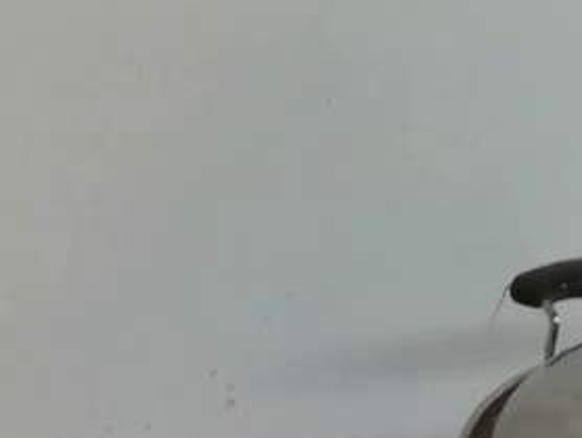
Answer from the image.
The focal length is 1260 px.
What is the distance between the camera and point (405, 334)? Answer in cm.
Around 65.8 cm.

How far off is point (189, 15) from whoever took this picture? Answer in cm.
56.3 cm, roughly.

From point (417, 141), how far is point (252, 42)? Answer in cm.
About 9.8 cm, straight-line.

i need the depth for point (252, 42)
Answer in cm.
The camera is 57.5 cm from point (252, 42).

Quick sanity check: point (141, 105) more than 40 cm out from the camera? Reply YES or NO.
YES.

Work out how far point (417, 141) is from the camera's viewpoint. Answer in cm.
The depth is 61.7 cm.

